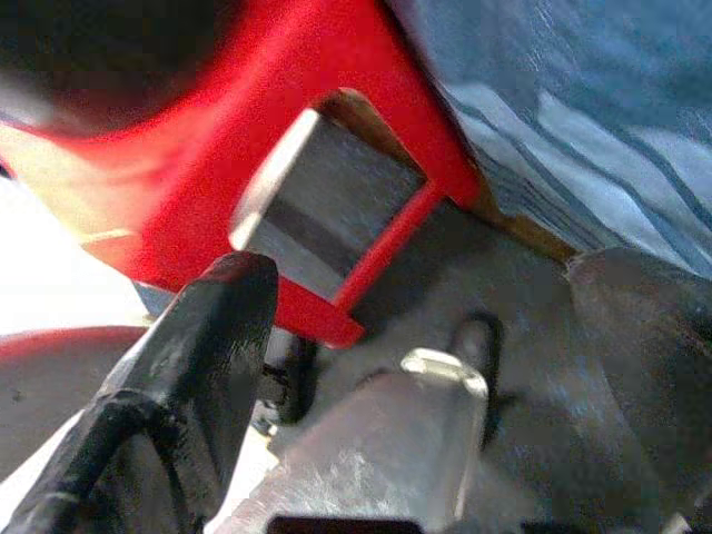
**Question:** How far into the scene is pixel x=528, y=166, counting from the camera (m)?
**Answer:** Around 0.340 meters

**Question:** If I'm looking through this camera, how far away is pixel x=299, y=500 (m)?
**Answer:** Around 0.132 meters

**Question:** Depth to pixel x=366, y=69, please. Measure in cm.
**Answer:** Around 33.8 centimeters

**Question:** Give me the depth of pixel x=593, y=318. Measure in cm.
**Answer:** Around 9.5 centimeters

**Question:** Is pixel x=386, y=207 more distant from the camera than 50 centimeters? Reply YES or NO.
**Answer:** YES

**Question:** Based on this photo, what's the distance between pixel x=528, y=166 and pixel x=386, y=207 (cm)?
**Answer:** Around 36.8 centimeters

